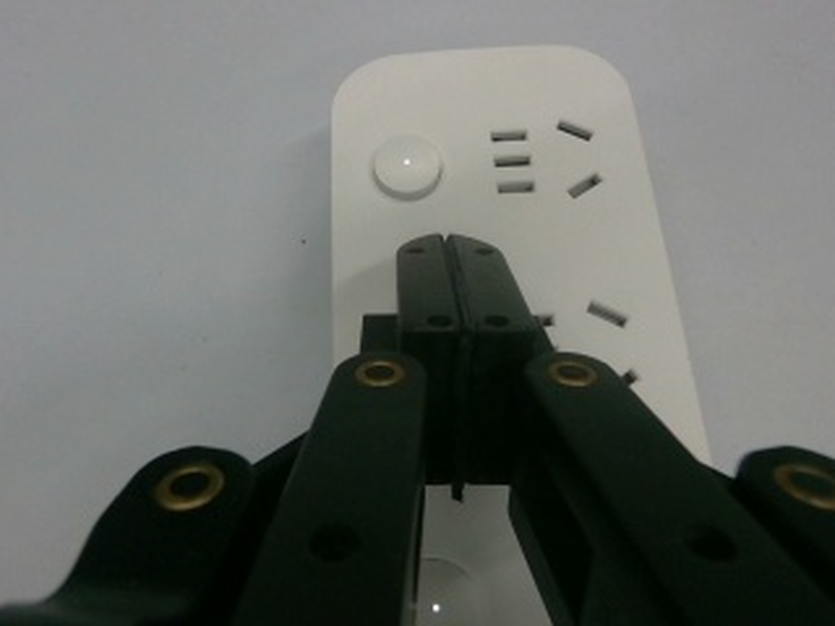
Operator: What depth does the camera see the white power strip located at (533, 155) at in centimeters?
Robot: The depth is 12.6 cm.
